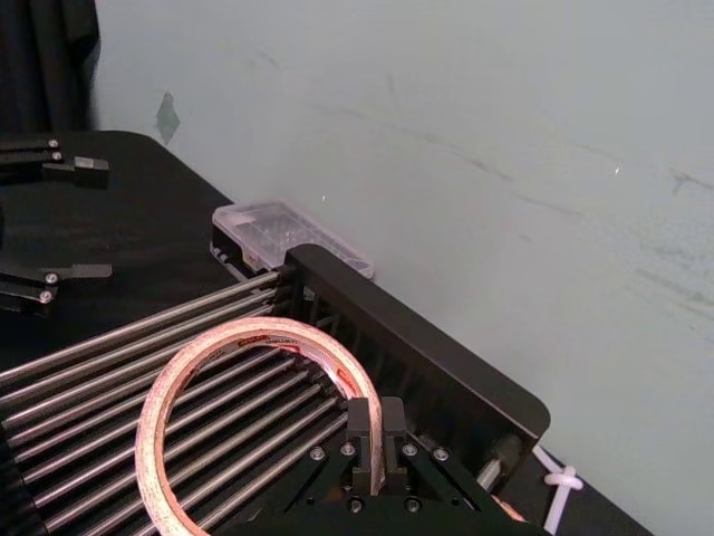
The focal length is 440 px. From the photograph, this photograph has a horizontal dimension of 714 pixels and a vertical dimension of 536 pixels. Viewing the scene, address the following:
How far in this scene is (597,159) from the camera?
0.908 feet

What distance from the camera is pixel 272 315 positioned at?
0.35 metres

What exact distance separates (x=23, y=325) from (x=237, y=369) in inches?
6.65

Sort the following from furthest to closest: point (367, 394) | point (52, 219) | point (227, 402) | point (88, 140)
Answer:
1. point (88, 140)
2. point (52, 219)
3. point (227, 402)
4. point (367, 394)

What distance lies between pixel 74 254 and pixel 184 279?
10.9 centimetres

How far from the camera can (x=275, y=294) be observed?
0.34 meters

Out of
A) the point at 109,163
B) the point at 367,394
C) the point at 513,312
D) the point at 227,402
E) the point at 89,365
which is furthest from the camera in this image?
the point at 109,163

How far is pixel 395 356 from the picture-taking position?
0.970 ft

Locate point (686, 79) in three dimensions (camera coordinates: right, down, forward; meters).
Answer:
(0.178, -0.106, 0.238)

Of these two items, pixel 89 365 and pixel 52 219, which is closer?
pixel 89 365

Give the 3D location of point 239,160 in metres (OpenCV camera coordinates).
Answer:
(-0.151, -0.144, 0.551)

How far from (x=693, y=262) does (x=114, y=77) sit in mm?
846

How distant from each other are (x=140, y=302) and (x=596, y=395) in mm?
375

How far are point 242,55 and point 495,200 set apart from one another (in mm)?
343

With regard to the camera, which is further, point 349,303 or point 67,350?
point 349,303

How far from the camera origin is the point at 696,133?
0.24 metres

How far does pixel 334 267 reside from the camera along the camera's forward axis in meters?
0.33

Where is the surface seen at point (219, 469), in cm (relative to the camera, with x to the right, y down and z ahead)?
(-8.5, 11.9, 26.6)

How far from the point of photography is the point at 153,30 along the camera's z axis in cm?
61.2

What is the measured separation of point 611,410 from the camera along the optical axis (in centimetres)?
31.3

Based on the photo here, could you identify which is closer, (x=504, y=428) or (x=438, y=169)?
(x=504, y=428)

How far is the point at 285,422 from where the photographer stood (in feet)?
1.00

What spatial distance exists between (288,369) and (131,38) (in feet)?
2.01
